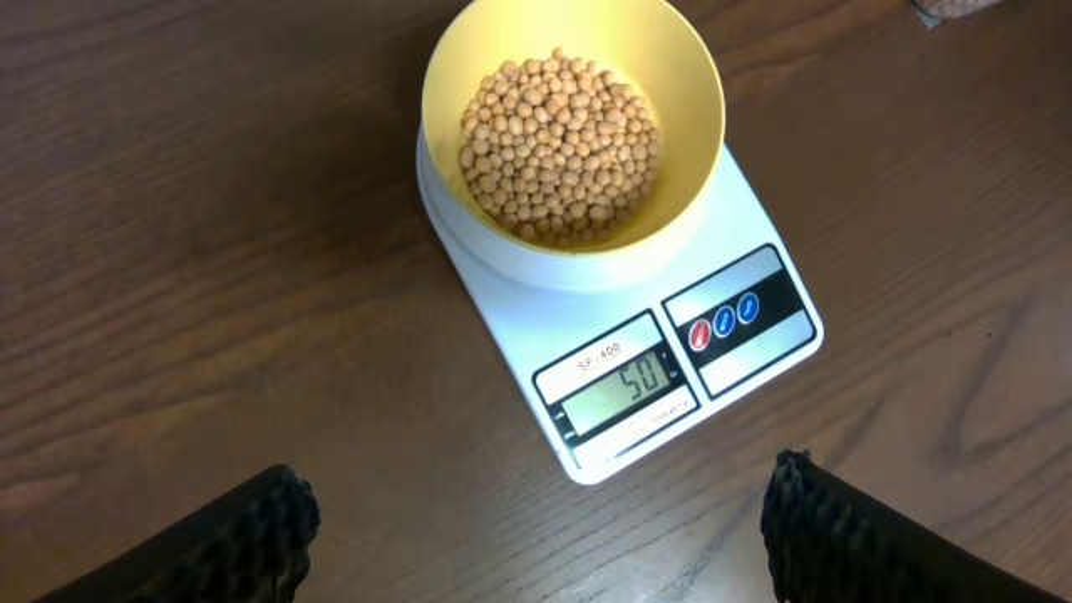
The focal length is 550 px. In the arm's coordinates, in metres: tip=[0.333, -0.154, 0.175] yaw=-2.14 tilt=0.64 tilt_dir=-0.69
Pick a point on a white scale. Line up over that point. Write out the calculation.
White scale: pixel (633, 357)
Where the gripper would land: (506, 436)
Offset right in the picture: about 0.060 m
Offset up in the picture: about 0.038 m
Picture right, in the arm's axes = (cos(yaw), sin(yaw)) = (cos(-2.14), sin(-2.14)) = (-0.539, -0.842)
Picture up, in the arm's axes = (-sin(yaw), cos(yaw)) = (0.842, -0.539)
Move = offset right * picture right + offset up * picture up = 0.060 * (-0.539, -0.842) + 0.038 * (0.842, -0.539) = (0.000, -0.071) m
New position = tip + move = (0.333, -0.154) + (0.000, -0.071) = (0.333, -0.225) m
Distance to move = sqrt(0.000^2 + (-0.071)^2) = 0.071 m
Already lined up (within 0.02 m)? 0.071 >= 0.02, so no
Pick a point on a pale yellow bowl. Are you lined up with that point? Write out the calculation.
Pale yellow bowl: pixel (630, 34)
Where the gripper would land: (506, 436)
Offset right in the picture: about 0.049 m
Offset up in the picture: about 0.175 m
Picture right, in the arm's axes = (cos(yaw), sin(yaw)) = (cos(-2.14), sin(-2.14)) = (-0.539, -0.842)
Picture up, in the arm's axes = (-sin(yaw), cos(yaw)) = (0.842, -0.539)
Move = offset right * picture right + offset up * picture up = 0.049 * (-0.539, -0.842) + 0.175 * (0.842, -0.539) = (0.121, -0.136) m
New position = tip + move = (0.333, -0.154) + (0.121, -0.136) = (0.454, -0.290) m
Distance to move = sqrt(0.121^2 + (-0.136)^2) = 0.182 m
Lined up (within 0.02 m)? 0.182 >= 0.02, so no
